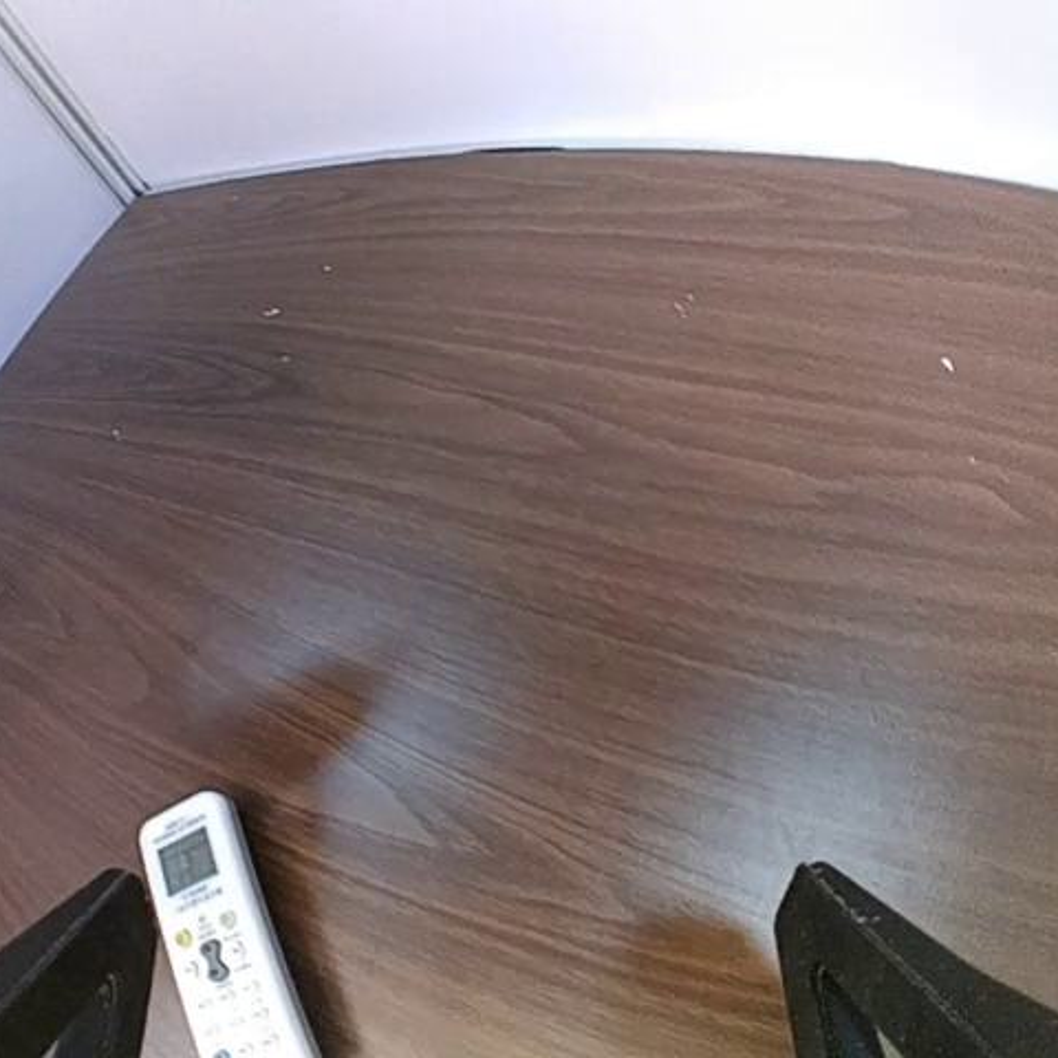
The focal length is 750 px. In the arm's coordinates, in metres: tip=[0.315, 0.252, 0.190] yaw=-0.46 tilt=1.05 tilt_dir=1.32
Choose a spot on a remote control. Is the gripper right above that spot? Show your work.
Remote control: at (217, 931)
Spot straight below the gripper: (646, 944)
Error right in the picture ≈ -0.164 m
Error up in the picture ≈ 0.007 m
Picture right, in the arm's axes = (cos(yaw), sin(yaw)) = (cos(-0.46), sin(-0.46)) = (0.896, -0.444)
Picture up, in the arm's axes = (-sin(yaw), cos(yaw)) = (0.444, 0.896)
Move = error right × picture right + error up × picture up = -0.164 × (0.896, -0.444) + 0.007 × (0.444, 0.896) = (-0.144, 0.079) m
Goal = tip + move = (0.315, 0.252) + (-0.144, 0.079) = (0.171, 0.331) m
Length of the move = √((-0.144)² + 0.079²) = 0.164 m
Lined up (within 0.02 m)? 0.164 ≥ 0.02, so no
